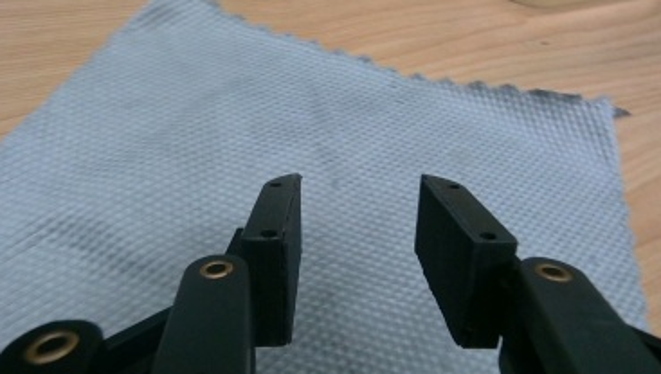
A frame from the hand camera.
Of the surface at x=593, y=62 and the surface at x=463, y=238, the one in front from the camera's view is the surface at x=463, y=238.
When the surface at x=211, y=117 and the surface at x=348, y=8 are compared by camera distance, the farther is the surface at x=348, y=8.
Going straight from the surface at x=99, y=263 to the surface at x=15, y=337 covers 29 millimetres.
